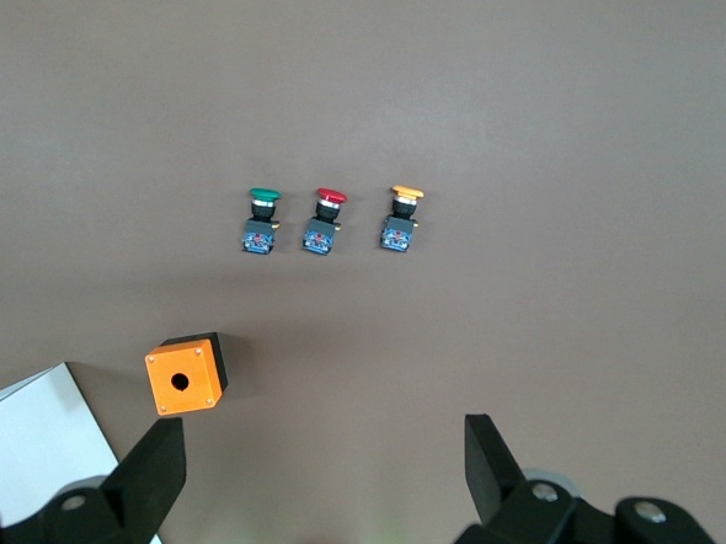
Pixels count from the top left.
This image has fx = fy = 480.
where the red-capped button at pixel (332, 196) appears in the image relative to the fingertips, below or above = above
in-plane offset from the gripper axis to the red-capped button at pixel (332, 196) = 0.013 meters left; 0.077 meters up
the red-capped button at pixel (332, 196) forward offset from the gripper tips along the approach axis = 0.423 meters
